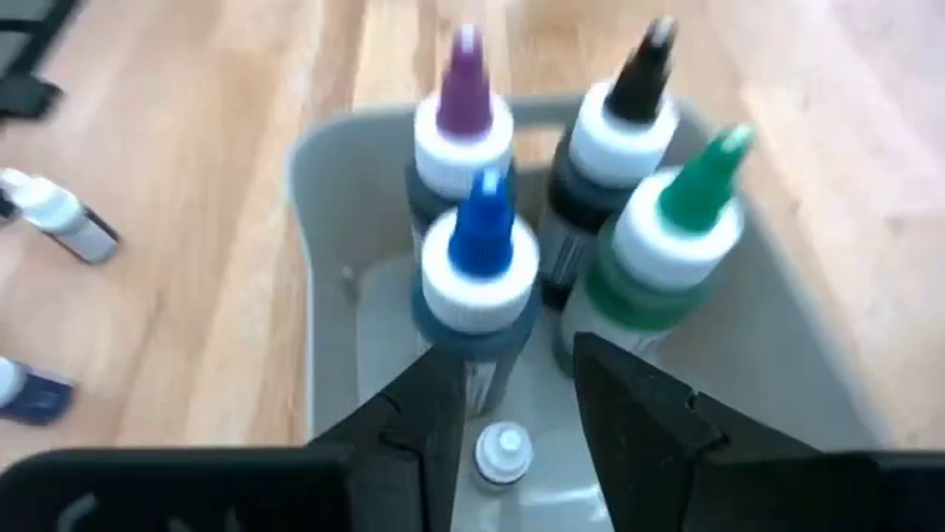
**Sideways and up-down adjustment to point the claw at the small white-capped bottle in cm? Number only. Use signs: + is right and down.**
-0.1, +5.3

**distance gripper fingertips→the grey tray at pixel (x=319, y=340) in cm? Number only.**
7.2

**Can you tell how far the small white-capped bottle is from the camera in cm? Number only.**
15.2

